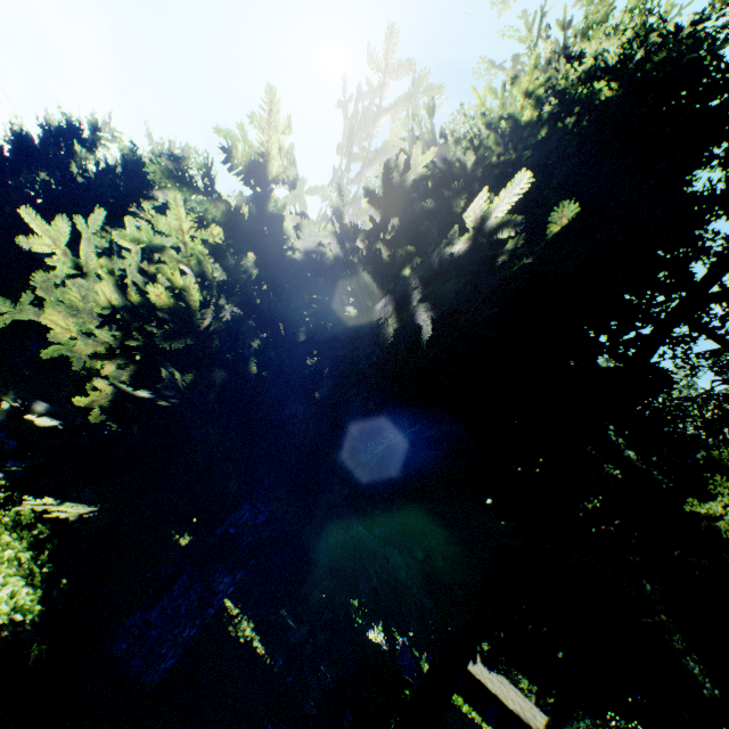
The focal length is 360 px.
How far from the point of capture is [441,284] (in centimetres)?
474

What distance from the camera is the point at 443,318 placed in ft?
14.5

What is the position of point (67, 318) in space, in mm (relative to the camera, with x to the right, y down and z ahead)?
(-4341, -675, 5332)

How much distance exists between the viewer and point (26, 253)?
18.1 m

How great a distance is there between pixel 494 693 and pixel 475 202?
53722mm

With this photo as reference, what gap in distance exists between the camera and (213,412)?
381 centimetres

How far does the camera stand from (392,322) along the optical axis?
3.33 m

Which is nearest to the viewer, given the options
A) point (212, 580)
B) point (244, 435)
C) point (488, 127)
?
point (244, 435)

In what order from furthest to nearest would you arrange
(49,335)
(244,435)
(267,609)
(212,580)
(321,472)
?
(212,580)
(49,335)
(267,609)
(244,435)
(321,472)

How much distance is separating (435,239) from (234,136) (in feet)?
12.4

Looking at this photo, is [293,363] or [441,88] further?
[441,88]

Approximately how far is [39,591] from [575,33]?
13.3 metres

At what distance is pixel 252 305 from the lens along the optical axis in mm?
4289

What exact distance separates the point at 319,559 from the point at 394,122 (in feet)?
21.5

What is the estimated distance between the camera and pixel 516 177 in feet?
9.70

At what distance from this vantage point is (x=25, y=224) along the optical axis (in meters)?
17.5

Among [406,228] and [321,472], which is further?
[406,228]

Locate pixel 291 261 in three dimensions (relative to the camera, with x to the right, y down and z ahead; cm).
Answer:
(-94, -132, 465)

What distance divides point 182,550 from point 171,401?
259cm

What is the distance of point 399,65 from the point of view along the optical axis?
5.11 m

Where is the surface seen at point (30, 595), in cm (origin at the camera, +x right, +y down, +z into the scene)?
(-470, 324, 512)

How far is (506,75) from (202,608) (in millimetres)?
15349

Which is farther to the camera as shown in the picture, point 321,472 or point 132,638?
point 132,638
